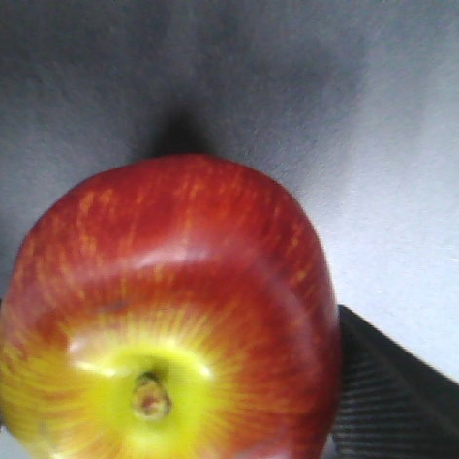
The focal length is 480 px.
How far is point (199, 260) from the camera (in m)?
0.08
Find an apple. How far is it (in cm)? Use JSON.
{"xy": [167, 334], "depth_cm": 8.0}
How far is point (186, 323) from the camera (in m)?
0.08
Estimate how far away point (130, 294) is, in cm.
8.1
